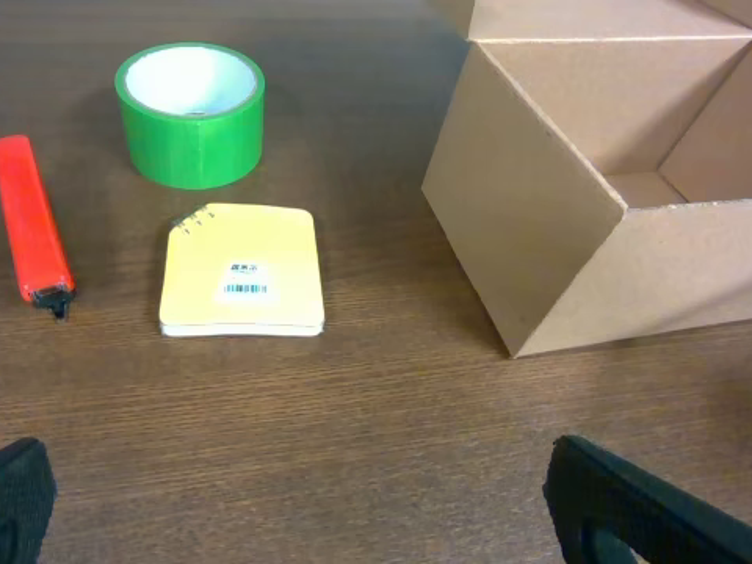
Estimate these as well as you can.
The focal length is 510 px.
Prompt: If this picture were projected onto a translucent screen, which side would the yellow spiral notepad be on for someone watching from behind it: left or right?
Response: right

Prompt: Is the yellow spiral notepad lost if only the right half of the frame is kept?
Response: yes

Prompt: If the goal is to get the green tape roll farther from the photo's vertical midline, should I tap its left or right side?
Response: right

